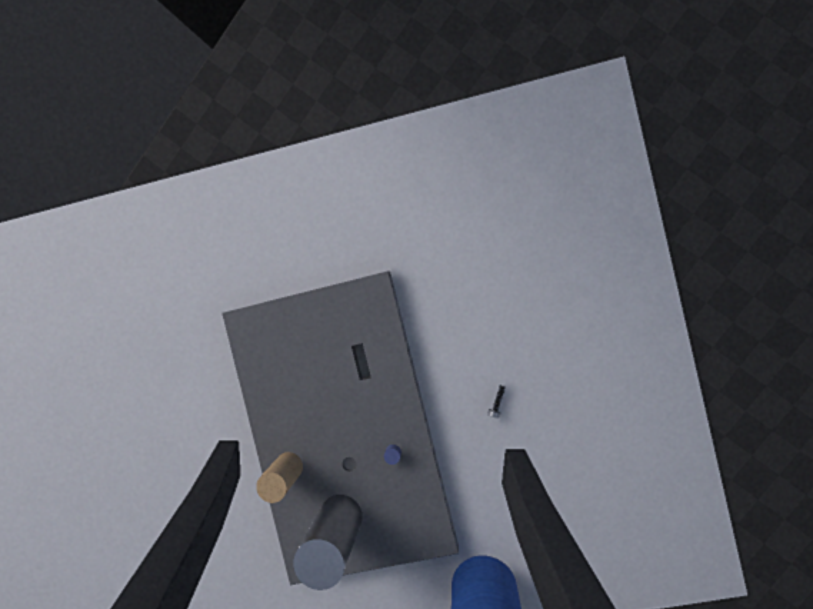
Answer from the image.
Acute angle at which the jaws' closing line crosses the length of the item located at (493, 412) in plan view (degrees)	75
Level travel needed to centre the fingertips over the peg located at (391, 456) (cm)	5.5
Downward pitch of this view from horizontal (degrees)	84
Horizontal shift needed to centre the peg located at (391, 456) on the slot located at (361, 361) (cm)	5.7
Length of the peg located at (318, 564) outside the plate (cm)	6.4
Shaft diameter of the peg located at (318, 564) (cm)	2.6
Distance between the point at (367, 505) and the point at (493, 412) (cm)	9.3
